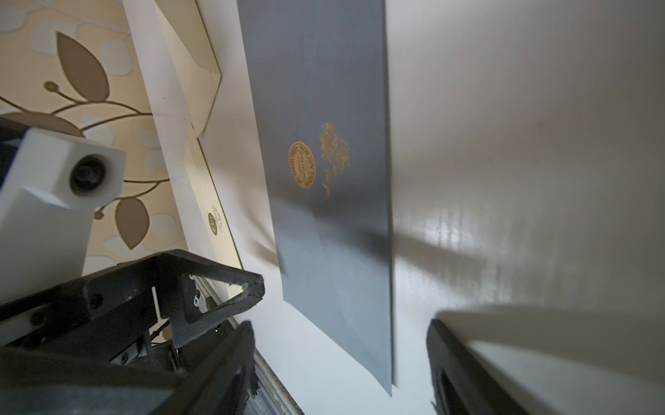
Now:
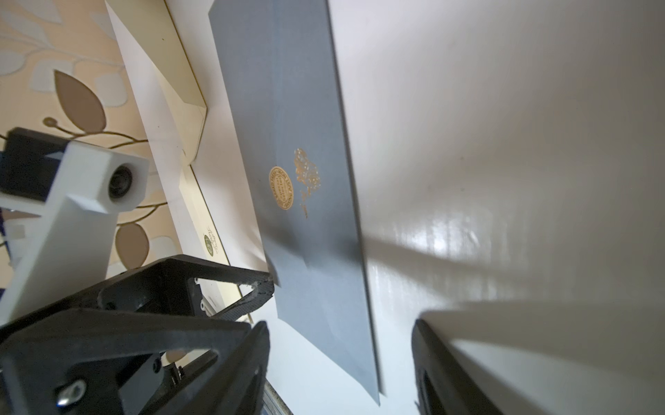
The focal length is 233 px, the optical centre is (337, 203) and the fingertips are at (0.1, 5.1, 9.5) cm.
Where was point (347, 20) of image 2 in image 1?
out of view
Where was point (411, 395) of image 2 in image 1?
[427, 394]
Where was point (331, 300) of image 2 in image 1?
[347, 287]
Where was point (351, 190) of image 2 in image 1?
[385, 172]
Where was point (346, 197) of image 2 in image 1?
[379, 180]
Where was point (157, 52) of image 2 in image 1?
[170, 9]
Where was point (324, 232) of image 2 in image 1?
[347, 215]
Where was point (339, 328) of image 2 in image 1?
[353, 315]
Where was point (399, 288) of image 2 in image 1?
[418, 284]
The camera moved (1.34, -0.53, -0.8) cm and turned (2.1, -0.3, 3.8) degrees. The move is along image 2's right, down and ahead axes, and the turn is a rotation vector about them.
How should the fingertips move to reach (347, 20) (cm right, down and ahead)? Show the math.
In image 1: out of view, so can't triangulate
Depth ≈ 8.3 cm
Right of the camera ≈ 0.3 cm
Down from the camera ≈ -6.1 cm
From the fingertips = (right, down, depth) − fingertips = (0.3, -6.1, 8.3) − (0.1, 5.1, 9.5) = (0.2, -11.2, -1.2) cm
Would the fingertips close on that exact spot? no
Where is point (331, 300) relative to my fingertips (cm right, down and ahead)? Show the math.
In image 1: (347, 287)
Lens distortion: small
Without the rotation = (347, 287) rotated by (-2.1, 0.3, -3.8) degrees = (354, 296)
Shift in x = 354 − 331 = 23 px
Pixels from centre = 354 − 337 = 17 px
Depth = (focal length × move right − pixels from centre × move ahead) ÷ shift = (233 × 1.34 − 17 × (-0.8)) ÷ 23 = (312.22 − (-13.6)) ÷ 23 = 325.82 ÷ 23 = 14.2 cm
Right of the camera ≈ -0.4 cm
Down from the camera ≈ 5.5 cm
From the fingertips = (right, down, depth) − fingertips = (-0.4, 5.5, 14.2) − (0.1, 5.1, 9.5) = (-0.5, 0.4, 4.7) cm
Would the fingertips close on that exact spot? no
